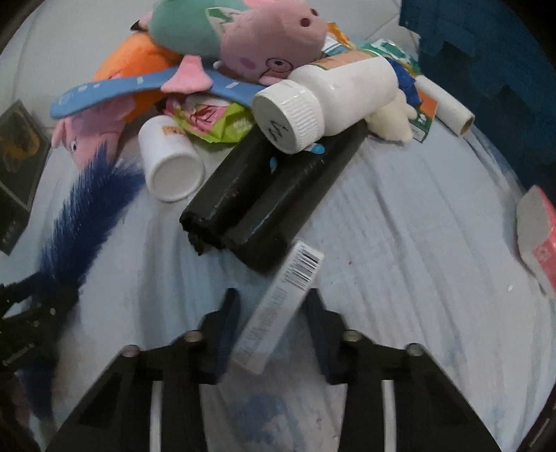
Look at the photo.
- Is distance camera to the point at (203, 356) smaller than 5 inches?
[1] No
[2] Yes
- [2] Yes
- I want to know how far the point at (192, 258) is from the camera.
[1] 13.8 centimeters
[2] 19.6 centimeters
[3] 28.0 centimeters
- [1] 13.8 centimeters
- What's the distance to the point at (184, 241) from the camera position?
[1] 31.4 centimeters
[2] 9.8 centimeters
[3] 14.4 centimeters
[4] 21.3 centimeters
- [3] 14.4 centimeters
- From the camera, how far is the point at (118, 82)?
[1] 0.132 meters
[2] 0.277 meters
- [1] 0.132 meters
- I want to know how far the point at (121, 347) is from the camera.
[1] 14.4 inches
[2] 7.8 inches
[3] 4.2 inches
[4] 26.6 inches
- [3] 4.2 inches
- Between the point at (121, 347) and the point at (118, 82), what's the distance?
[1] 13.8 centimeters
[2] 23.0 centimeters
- [2] 23.0 centimeters
